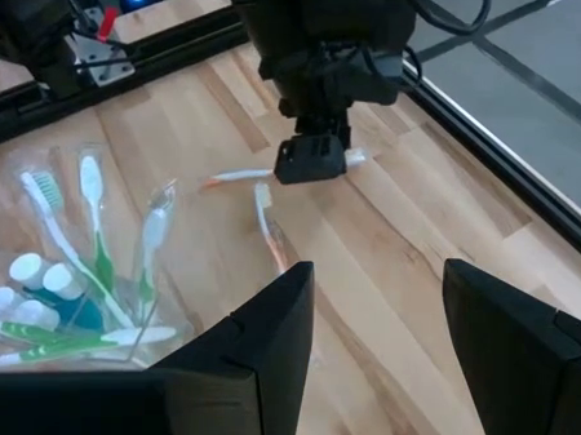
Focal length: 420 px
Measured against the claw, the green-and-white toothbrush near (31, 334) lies left.
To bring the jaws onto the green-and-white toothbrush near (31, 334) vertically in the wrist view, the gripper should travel 13 cm down.
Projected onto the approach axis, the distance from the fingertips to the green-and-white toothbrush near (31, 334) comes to 14 cm.
